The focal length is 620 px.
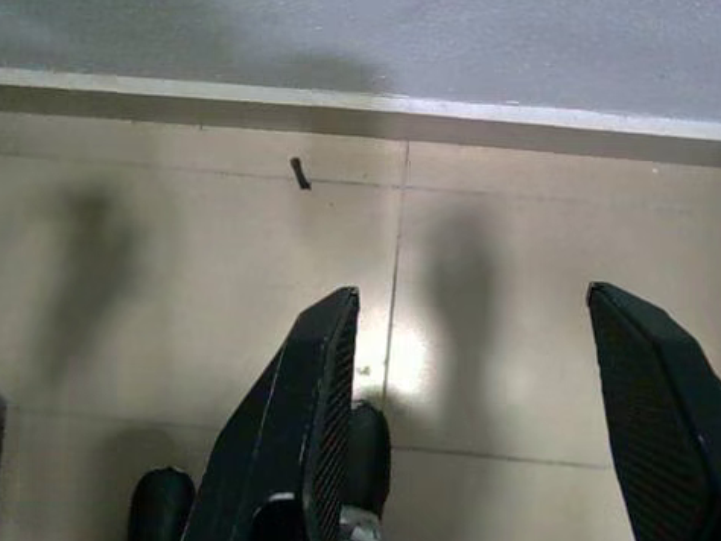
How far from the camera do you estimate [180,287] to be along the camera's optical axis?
0.720 metres

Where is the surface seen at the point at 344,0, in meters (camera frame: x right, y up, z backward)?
(-0.011, 0.187, -0.418)

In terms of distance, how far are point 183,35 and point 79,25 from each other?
0.084m

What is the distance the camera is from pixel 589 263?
2.244 feet

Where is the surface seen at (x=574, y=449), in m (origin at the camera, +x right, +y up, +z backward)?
(0.235, -0.195, -0.672)

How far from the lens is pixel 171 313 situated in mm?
718

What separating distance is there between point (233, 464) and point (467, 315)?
0.632 meters

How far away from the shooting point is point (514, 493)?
673 millimetres

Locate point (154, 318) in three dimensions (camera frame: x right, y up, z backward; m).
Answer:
(-0.230, -0.053, -0.719)

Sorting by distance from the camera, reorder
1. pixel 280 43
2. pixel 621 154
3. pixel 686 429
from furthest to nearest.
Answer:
1. pixel 621 154
2. pixel 280 43
3. pixel 686 429

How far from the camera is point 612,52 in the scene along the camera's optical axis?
45.2 centimetres

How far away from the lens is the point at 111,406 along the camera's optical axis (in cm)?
71.5

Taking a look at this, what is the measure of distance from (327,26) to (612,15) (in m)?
0.207

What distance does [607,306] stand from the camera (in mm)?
102

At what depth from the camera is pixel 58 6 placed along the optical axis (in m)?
0.484

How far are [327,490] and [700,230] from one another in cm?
71.6

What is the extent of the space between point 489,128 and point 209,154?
0.326 meters

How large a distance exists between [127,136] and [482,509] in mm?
586

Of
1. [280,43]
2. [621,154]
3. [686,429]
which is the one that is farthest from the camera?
[621,154]

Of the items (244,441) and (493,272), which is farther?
(493,272)

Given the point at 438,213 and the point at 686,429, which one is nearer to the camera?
the point at 686,429

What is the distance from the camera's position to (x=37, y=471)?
28.17 inches

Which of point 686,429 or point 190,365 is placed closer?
point 686,429
